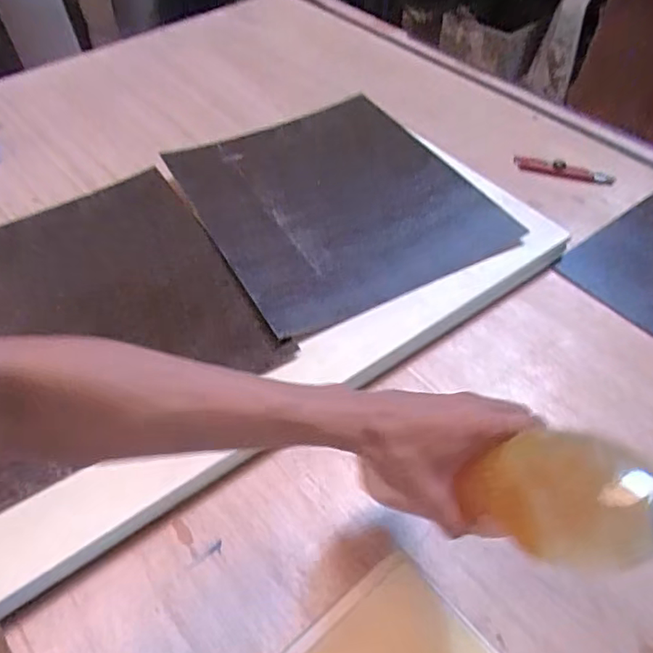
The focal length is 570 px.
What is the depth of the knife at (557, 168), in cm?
98.1
